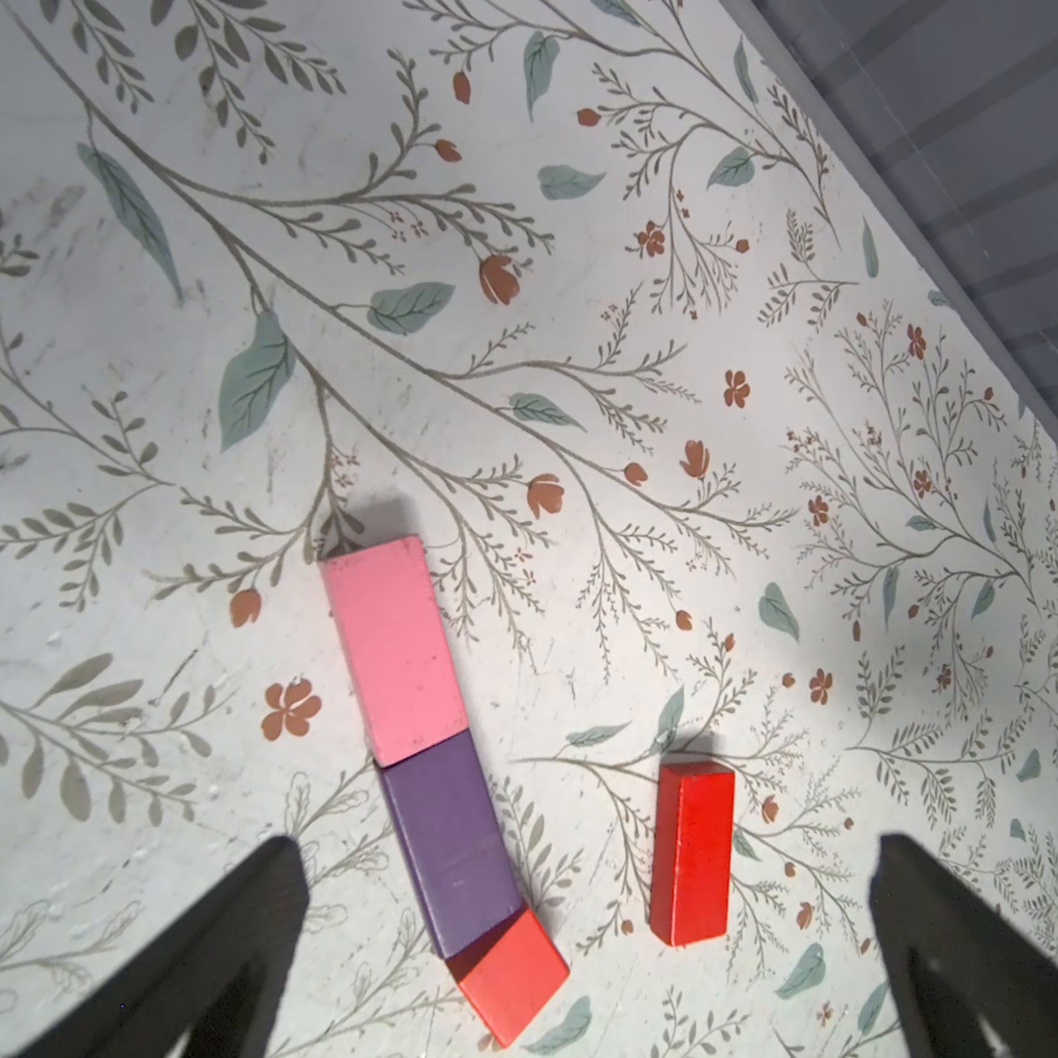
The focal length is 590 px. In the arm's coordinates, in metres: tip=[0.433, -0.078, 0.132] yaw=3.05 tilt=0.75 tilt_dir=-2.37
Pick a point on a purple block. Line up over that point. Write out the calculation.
Purple block: at (435, 784)
Spot straight below the gripper: (416, 730)
Offset right in the picture: about 0.005 m
Offset up in the picture: about -0.016 m
Picture right, in the arm's axes = (cos(yaw), sin(yaw)) = (cos(3.05), sin(3.05)) = (-0.996, 0.091)
Picture up, in the arm's axes = (-sin(yaw), cos(yaw)) = (-0.091, -0.996)
Move = offset right * picture right + offset up * picture up = 0.005 * (-0.996, 0.091) + (-0.016) * (-0.091, -0.996) = (-0.004, 0.016) m
Target = tip + move = (0.433, -0.078) + (-0.004, 0.016) = (0.429, -0.062) m
Distance to move = sqrt((-0.004)^2 + 0.016^2) = 0.016 m
Lined up before the move (within 0.02 m)? 0.016 < 0.02, so yes
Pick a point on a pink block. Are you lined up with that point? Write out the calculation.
Pink block: at (382, 597)
Spot straight below the gripper: (416, 730)
Offset right in the picture: about -0.012 m
Offset up in the picture: about 0.038 m
Picture right, in the arm's axes = (cos(yaw), sin(yaw)) = (cos(3.05), sin(3.05)) = (-0.996, 0.091)
Picture up, in the arm's axes = (-sin(yaw), cos(yaw)) = (-0.091, -0.996)
Move = offset right * picture right + offset up * picture up = -0.012 * (-0.996, 0.091) + 0.038 * (-0.091, -0.996) = (0.008, -0.039) m
Target = tip + move = (0.433, -0.078) + (0.008, -0.039) = (0.441, -0.117) m
Distance to move = sqrt(0.008^2 + (-0.039)^2) = 0.040 m
Lined up (within 0.02 m)? 0.040 >= 0.02, so no
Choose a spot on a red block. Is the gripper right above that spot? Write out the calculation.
Red block: at (693, 806)
Spot straight below the gripper: (416, 730)
Offset right in the picture: about 0.108 m
Offset up in the picture: about -0.040 m
Picture right, in the arm's axes = (cos(yaw), sin(yaw)) = (cos(3.05), sin(3.05)) = (-0.996, 0.091)
Picture up, in the arm's axes = (-sin(yaw), cos(yaw)) = (-0.091, -0.996)
Move = offset right * picture right + offset up * picture up = 0.108 * (-0.996, 0.091) + (-0.040) * (-0.091, -0.996) = (-0.104, 0.050) m
Target = tip + move = (0.433, -0.078) + (-0.104, 0.050) = (0.329, -0.028) m
Distance to move = sqrt((-0.104)^2 + 0.050^2) = 0.115 m
Lined up (within 0.02 m)? 0.115 >= 0.02, so no
